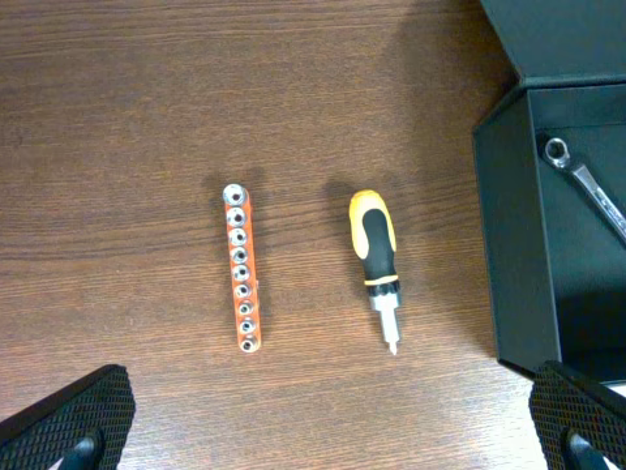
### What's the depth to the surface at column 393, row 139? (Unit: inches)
12.9in

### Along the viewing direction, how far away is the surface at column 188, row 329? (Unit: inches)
12.5in

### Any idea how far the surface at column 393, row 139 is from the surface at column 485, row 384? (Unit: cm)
20.0cm

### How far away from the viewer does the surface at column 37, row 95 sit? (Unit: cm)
33.6cm

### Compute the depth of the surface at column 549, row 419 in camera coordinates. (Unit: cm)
8.6cm

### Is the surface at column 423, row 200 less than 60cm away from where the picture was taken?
Yes

